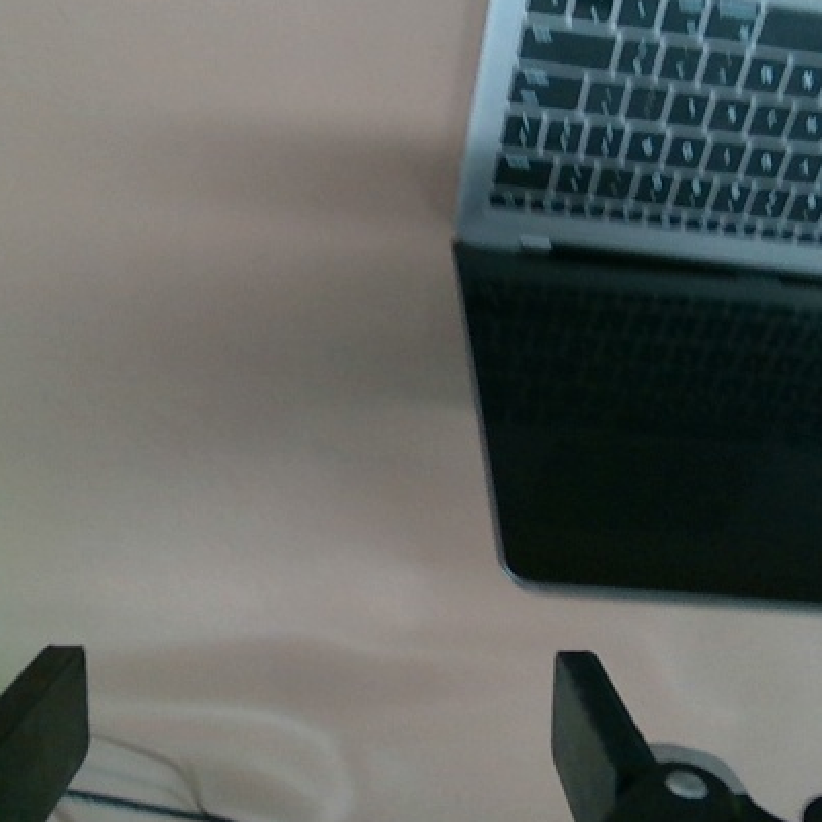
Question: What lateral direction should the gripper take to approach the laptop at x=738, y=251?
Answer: Right

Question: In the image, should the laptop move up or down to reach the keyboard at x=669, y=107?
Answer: Up

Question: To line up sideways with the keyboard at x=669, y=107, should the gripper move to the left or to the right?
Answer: Right

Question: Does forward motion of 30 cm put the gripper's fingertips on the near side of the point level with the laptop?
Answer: No

